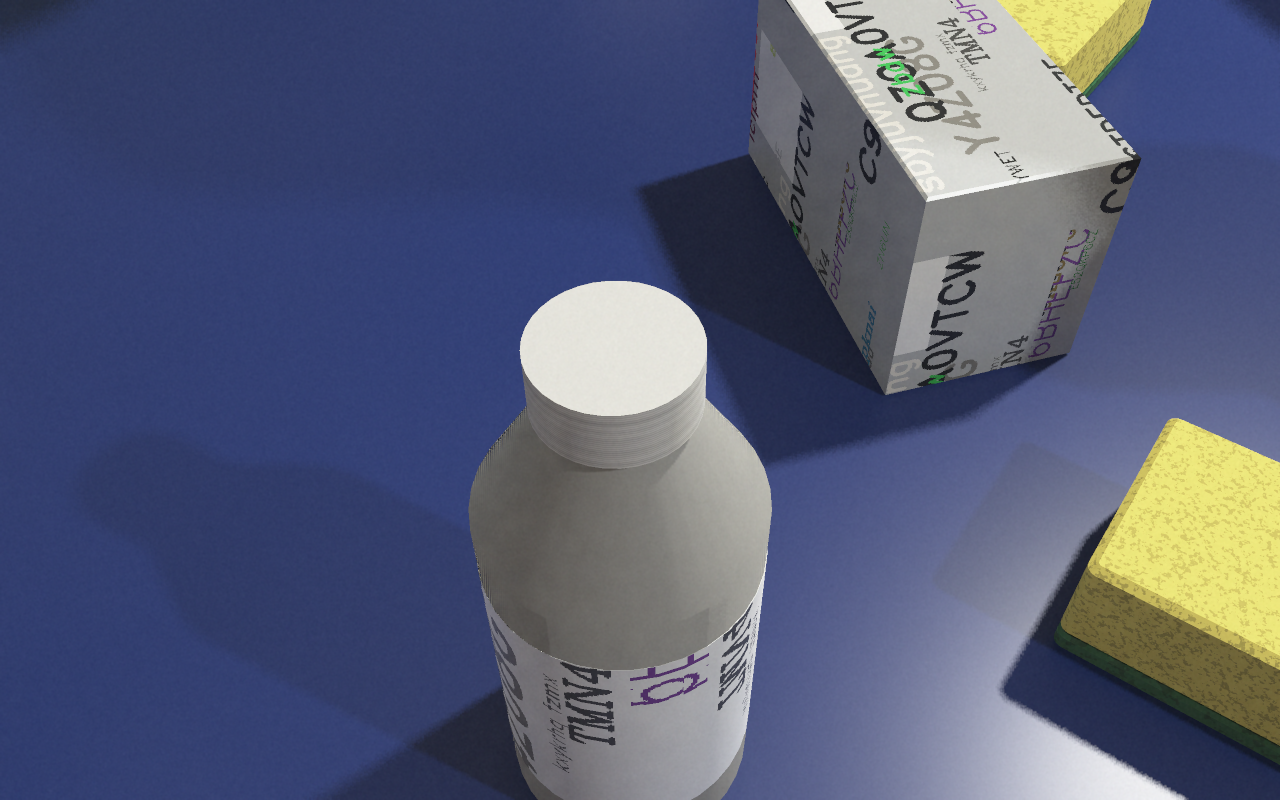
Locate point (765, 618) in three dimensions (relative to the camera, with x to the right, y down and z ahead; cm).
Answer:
(3.3, 5.7, 31.3)

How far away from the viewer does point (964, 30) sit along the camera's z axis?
0.357 meters

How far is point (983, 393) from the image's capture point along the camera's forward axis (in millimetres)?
364

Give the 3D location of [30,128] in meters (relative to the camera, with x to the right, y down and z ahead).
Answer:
(-0.233, -0.104, 0.459)

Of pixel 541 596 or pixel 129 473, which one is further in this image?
pixel 129 473

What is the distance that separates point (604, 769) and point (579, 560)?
67 mm

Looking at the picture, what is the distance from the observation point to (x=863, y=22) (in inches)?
14.22

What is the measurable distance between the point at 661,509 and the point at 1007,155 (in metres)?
0.173

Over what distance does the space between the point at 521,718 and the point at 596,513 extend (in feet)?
0.243

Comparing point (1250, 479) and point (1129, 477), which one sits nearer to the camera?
point (1250, 479)

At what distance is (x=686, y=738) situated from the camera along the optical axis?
24.1 centimetres

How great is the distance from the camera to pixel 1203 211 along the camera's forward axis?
0.418 metres

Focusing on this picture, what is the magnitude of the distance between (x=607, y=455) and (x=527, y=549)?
0.089ft

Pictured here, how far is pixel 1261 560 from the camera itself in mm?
281

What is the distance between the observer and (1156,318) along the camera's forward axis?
38.4cm

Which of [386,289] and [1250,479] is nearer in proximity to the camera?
[1250,479]

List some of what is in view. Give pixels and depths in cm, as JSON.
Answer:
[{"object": "box", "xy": [936, 179], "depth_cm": 31.1}]

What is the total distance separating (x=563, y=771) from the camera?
254 millimetres
